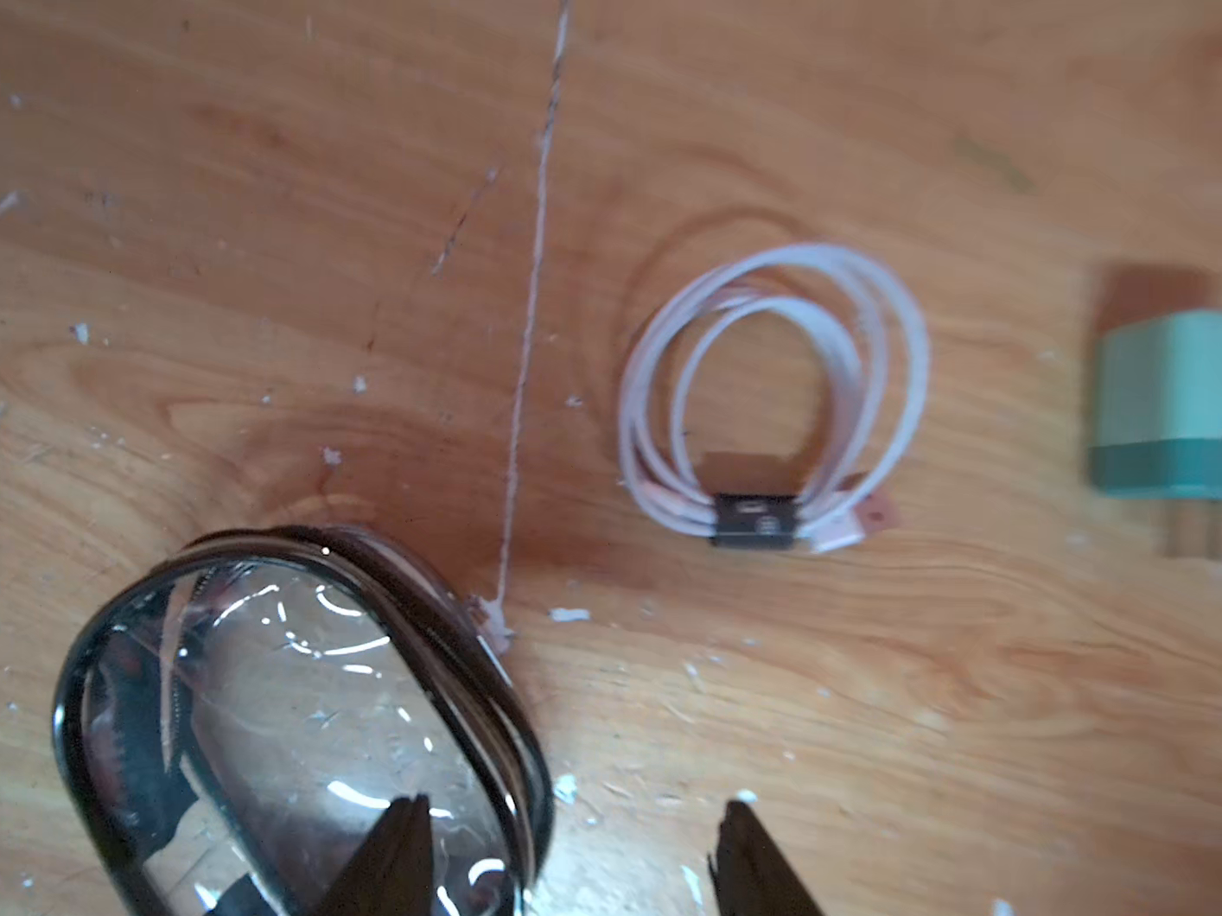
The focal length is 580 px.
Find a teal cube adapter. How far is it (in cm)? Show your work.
Position in the image: (1204, 408)
Edge pixels: (1200, 499), (1211, 310)
Apparent span = sqrt((1211 - 1200)**2 + (499 - 310)**2) = 189 px
Actual span ~ 4.7 cm
Distance from the camera = focal length * actual span / apparent span = 580 * 4.7 / 189 = 14.4 cm
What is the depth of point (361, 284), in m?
0.15
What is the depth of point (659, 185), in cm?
15.7
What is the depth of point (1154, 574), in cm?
17.4
